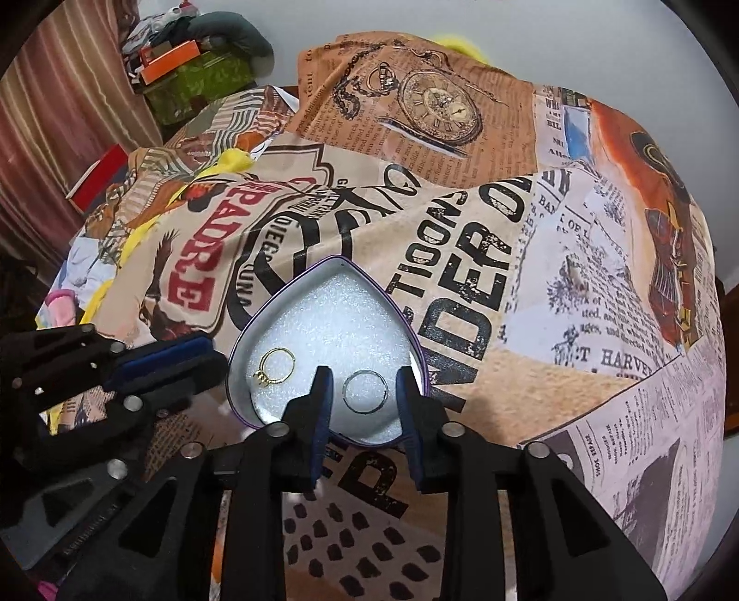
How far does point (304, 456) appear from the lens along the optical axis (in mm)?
71

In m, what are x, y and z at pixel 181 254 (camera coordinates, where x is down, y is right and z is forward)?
(-0.039, -0.135, 0.183)

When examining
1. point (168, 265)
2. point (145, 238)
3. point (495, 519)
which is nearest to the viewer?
point (495, 519)

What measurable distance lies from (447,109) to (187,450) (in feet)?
1.44

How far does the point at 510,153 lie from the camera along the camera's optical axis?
313 mm

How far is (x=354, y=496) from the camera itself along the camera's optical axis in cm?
12.2

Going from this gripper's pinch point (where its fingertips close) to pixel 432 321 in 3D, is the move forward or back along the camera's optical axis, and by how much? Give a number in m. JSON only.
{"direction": "forward", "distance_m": 0.033}

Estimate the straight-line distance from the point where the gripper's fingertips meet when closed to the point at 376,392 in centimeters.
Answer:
0.8

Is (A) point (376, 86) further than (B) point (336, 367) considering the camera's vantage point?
Yes

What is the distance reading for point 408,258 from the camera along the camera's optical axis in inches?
7.08

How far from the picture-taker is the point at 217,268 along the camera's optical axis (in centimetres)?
18.7

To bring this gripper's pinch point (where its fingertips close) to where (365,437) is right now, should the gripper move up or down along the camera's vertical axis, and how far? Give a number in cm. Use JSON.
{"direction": "down", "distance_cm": 2.3}

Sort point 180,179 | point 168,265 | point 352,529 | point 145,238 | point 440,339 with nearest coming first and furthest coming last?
point 352,529 < point 440,339 < point 168,265 < point 145,238 < point 180,179

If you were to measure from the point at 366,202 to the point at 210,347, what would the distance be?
184 millimetres

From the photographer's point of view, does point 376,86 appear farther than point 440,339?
Yes

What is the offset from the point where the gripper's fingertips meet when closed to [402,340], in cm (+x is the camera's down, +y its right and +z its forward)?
(-1.9, 2.0, 1.3)

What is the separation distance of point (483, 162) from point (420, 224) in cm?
21.7

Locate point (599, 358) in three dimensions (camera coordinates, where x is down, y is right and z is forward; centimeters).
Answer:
(3.1, 13.8, 12.0)

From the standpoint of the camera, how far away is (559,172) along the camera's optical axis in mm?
199

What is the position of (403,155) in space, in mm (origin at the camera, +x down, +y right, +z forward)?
(-180, 51, 306)

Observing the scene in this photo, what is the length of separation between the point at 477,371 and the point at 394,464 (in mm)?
68

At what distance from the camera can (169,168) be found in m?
0.59

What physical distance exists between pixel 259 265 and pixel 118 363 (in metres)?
0.12

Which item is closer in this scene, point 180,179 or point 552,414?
point 552,414

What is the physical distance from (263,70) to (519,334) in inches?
67.14

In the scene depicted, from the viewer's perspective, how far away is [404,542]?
0.293 feet

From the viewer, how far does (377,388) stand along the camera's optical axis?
0.432 ft
